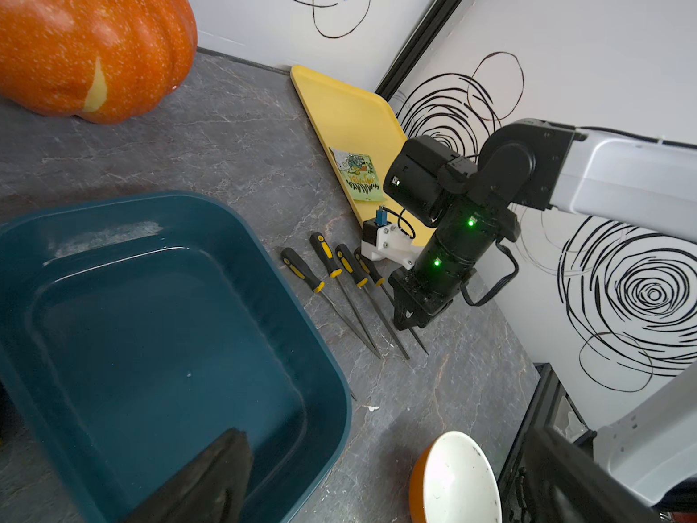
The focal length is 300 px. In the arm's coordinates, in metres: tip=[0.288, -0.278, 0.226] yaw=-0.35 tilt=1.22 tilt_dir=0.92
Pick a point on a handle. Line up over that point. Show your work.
Handle: pixel (293, 261)
Where the gripper would land: (213, 483)
Error right in the image ≈ 0.019 m
Error up in the image ≈ 0.204 m
Image right, in the arm's axes = (cos(yaw), sin(yaw)) = (cos(-0.35), sin(-0.35)) = (0.939, -0.343)
Image up, in the arm's axes = (-sin(yaw), cos(yaw)) = (0.343, 0.939)
Move = error right × image right + error up × image up = 0.019 × (0.939, -0.343) + 0.204 × (0.343, 0.939) = (0.088, 0.185) m
New position = tip + move = (0.288, -0.278) + (0.088, 0.185) = (0.376, -0.093) m
Length of the move = √(0.088² + 0.185²) = 0.205 m
Lined up before the move (within 0.02 m)? 0.205 ≥ 0.02, so no
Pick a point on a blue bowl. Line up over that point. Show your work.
Blue bowl: pixel (150, 339)
Where the gripper would land: (213, 483)
Error right in the image ≈ -0.077 m
Error up in the image ≈ 0.089 m
Image right, in the arm's axes = (cos(yaw), sin(yaw)) = (cos(-0.35), sin(-0.35)) = (0.939, -0.343)
Image up, in the arm's axes = (-sin(yaw), cos(yaw)) = (0.343, 0.939)
Move = error right × image right + error up × image up = -0.077 × (0.939, -0.343) + 0.089 × (0.343, 0.939) = (-0.042, 0.110) m
New position = tip + move = (0.288, -0.278) + (-0.042, 0.110) = (0.246, -0.168) m
Length of the move = √((-0.042)² + 0.110²) = 0.118 m
Lined up before the move (within 0.02 m)? 0.118 ≥ 0.02, so no
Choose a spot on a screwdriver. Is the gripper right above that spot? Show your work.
Screwdriver: pixel (344, 253)
Where the gripper would land: (213, 483)
Error right in the image ≈ 0.083 m
Error up in the image ≈ 0.248 m
Image right, in the arm's axes = (cos(yaw), sin(yaw)) = (cos(-0.35), sin(-0.35)) = (0.939, -0.343)
Image up, in the arm's axes = (-sin(yaw), cos(yaw)) = (0.343, 0.939)
Move = error right × image right + error up × image up = 0.083 × (0.939, -0.343) + 0.248 × (0.343, 0.939) = (0.163, 0.204) m
New position = tip + move = (0.288, -0.278) + (0.163, 0.204) = (0.451, -0.074) m
Length of the move = √(0.163² + 0.204²) = 0.261 m
Lined up (within 0.02 m)? 0.261 ≥ 0.02, so no
